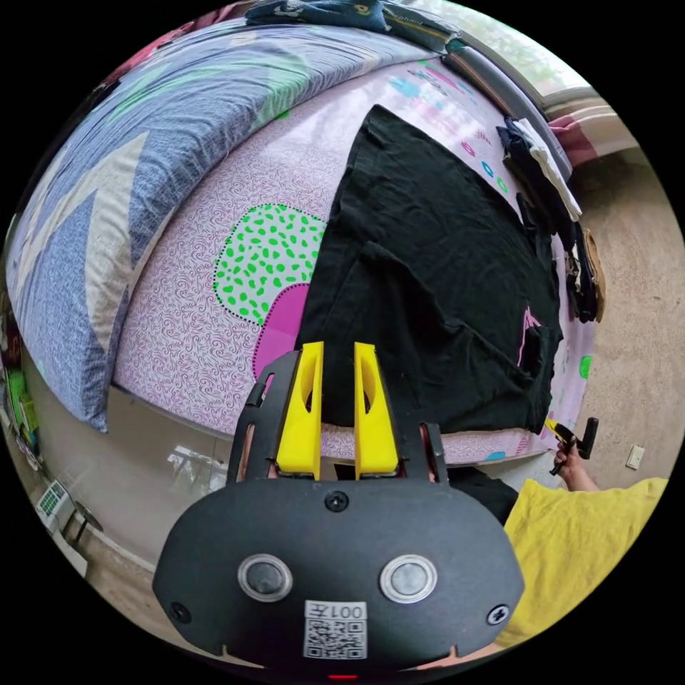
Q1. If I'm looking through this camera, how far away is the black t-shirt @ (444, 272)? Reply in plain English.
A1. Looks like 0.246 meters.

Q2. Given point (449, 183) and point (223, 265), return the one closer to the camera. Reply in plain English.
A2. Point (223, 265), I think.

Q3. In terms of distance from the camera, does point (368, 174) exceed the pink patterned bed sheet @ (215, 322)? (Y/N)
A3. Y.

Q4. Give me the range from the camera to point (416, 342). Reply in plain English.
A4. Approximately 0.243 meters.

